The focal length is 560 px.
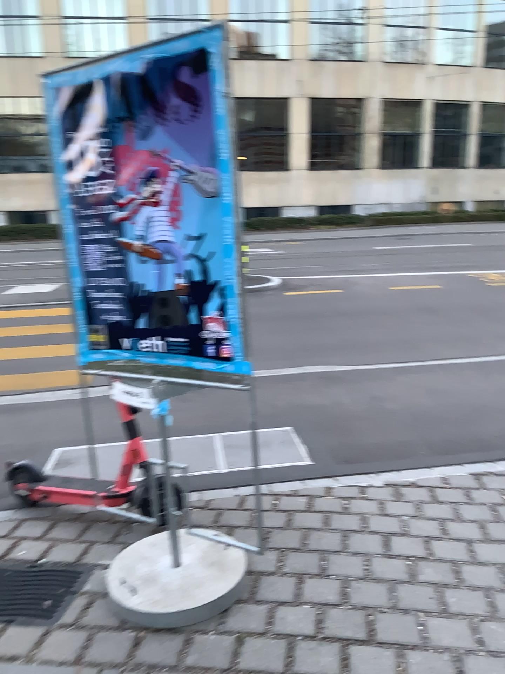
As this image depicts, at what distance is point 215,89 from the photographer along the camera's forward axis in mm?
1936

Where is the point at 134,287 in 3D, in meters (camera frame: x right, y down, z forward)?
(-0.48, -0.18, 2.30)

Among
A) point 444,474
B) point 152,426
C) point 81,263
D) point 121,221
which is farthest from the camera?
point 152,426

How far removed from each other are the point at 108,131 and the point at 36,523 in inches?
85.0

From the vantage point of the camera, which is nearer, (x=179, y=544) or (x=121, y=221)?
(x=121, y=221)

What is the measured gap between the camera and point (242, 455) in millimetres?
3902

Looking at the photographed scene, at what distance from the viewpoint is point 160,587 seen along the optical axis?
237 centimetres

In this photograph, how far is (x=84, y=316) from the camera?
8.11 ft

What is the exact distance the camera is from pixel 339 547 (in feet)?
8.87

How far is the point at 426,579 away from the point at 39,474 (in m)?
2.33

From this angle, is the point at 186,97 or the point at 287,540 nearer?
the point at 186,97

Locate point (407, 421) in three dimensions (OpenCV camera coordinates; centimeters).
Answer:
(122, 71, 436)

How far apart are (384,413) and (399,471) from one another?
3.34 feet

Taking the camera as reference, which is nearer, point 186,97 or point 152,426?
point 186,97

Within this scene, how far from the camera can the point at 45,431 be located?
4141 millimetres

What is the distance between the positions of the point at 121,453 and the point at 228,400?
1.02 meters

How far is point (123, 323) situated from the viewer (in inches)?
93.4

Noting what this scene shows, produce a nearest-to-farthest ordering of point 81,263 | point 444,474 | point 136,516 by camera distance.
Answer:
point 81,263 < point 136,516 < point 444,474

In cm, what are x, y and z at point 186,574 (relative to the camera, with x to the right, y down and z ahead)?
(-28, 107, 245)

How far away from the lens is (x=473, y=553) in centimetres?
263

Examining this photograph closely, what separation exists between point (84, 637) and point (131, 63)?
2230 mm

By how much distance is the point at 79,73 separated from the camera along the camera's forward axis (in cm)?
222

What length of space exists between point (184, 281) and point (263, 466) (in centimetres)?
191
